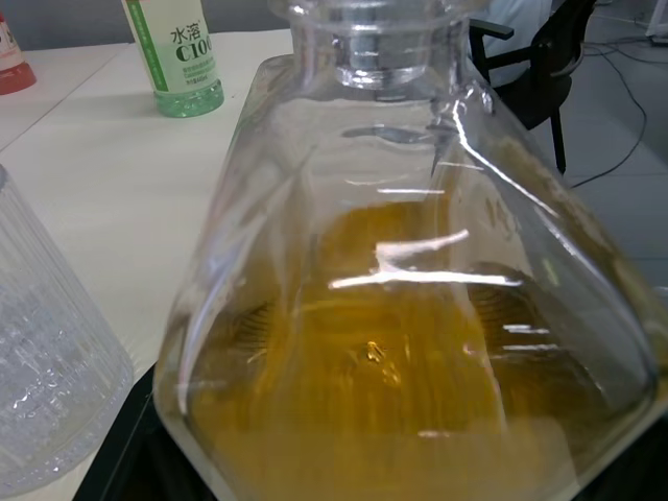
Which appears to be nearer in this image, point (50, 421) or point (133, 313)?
point (50, 421)

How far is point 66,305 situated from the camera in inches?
5.00

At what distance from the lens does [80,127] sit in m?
0.368

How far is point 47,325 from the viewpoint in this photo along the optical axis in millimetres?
120

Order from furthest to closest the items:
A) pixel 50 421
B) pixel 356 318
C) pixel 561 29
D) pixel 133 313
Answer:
pixel 561 29 → pixel 133 313 → pixel 50 421 → pixel 356 318

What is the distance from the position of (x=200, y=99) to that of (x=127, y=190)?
0.130 m

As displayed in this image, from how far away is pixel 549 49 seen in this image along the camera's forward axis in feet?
3.296

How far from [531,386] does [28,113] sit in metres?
0.499

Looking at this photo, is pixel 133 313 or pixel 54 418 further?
pixel 133 313

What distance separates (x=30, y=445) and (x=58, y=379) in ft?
0.076

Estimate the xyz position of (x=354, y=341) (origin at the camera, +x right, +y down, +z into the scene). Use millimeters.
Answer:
(4, 20, 88)

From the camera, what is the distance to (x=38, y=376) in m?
0.121

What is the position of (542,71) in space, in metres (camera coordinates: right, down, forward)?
(0.544, -0.465, 1.064)

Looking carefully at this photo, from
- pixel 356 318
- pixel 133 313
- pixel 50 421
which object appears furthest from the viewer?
pixel 133 313

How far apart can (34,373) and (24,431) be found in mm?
21

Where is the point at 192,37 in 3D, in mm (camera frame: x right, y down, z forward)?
(-120, -180, 345)

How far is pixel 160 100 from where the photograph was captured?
36.9cm

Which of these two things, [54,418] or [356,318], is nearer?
[356,318]

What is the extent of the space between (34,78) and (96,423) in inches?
19.66

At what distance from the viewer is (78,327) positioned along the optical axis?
0.435 feet

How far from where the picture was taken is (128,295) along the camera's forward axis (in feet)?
0.667

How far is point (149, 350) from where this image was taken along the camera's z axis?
0.178 metres
